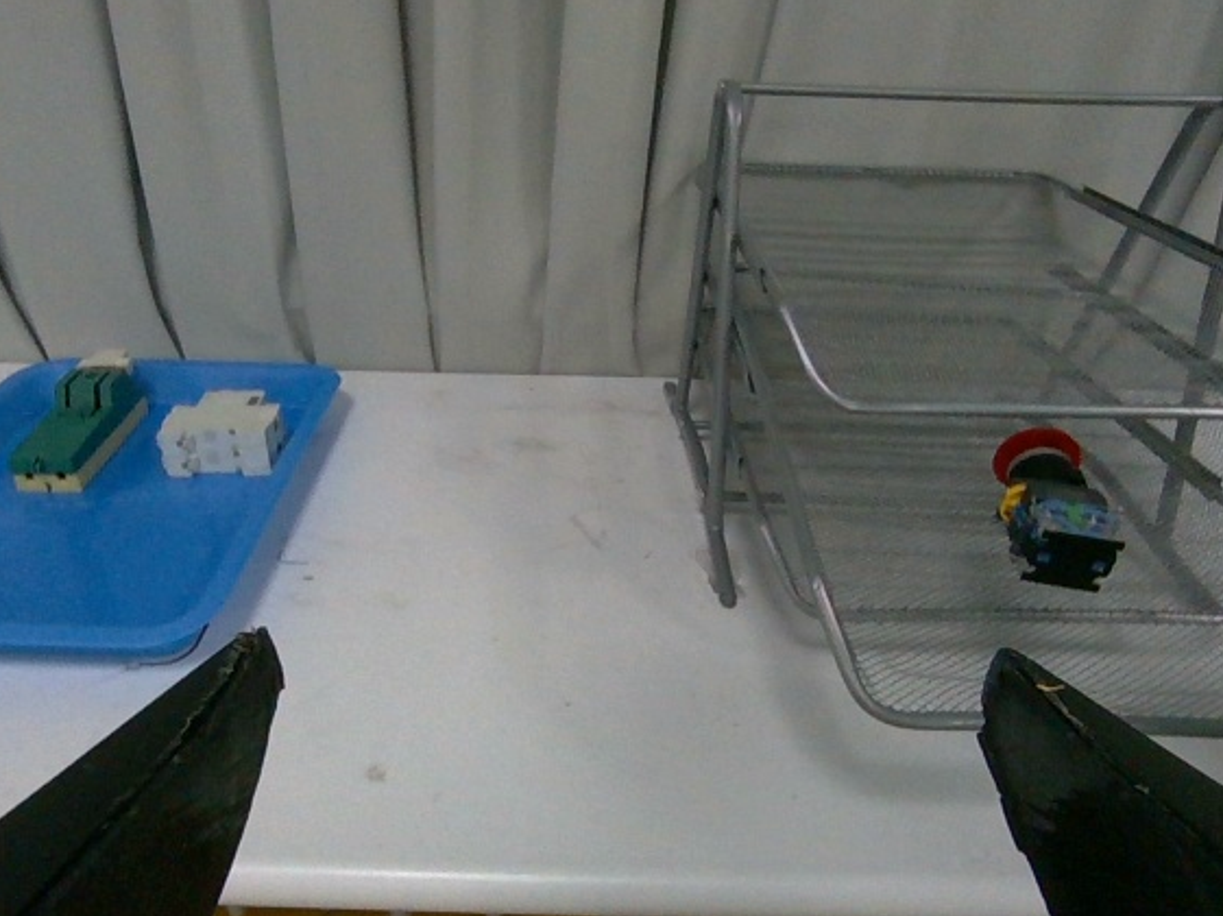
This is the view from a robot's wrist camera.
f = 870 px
How wide is the white terminal block, for grasping purposes? Reply in plain English. -> The estimated width of the white terminal block is 83 millimetres.
Pick the farther one: the button or the green-and-cream component. Reply in plain English. -> Looking at the button and the green-and-cream component, the one further back is the green-and-cream component.
Let me know whether the green-and-cream component exceeds 27 millimetres in width. -> Yes.
how far is it the white terminal block at (223, 435) to the green-and-cream component at (77, 430)
Reply in plain English. -> The green-and-cream component lies at a distance from the white terminal block of about 108 millimetres.
